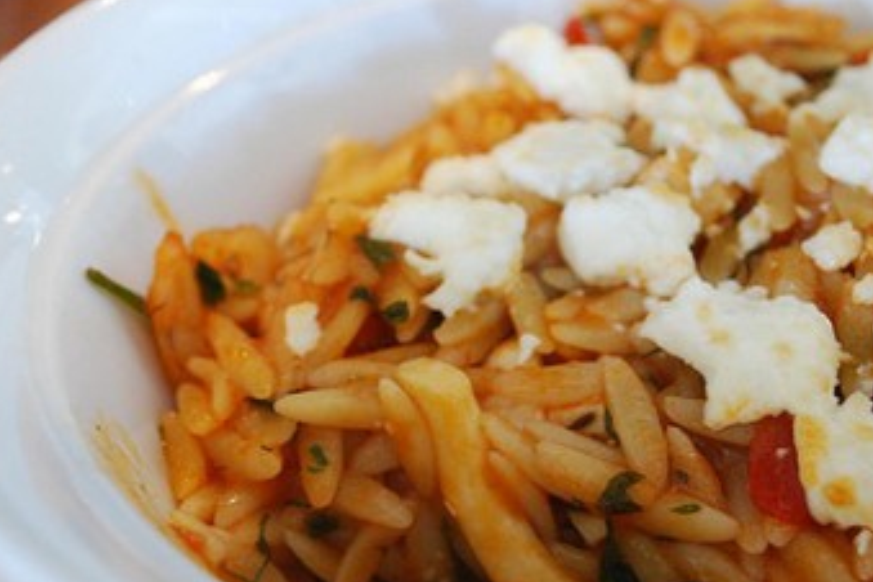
From where this photo was taken, how far away is the crumbled feta cheese at column 748, row 348?
=> 24 cm.
From where this photo was taken, how far away is the diced tomato piece at column 776, row 472?
=> 23 cm.
From where this photo was taken, how far away is the white cheese crumble at column 542, row 163?
=> 27 cm.
From where this photo was taken, how far away is the spot at column 333, row 341?
=> 25 cm.
From where this photo was taken, how far away is the spot at column 181, row 379?
=> 26 cm.
From where this photo was taken, how far away is the spot at column 194, row 160?
=> 27 cm.
Give the depth of the spot at column 21, row 145 relative to the camera.
=> 25 cm.
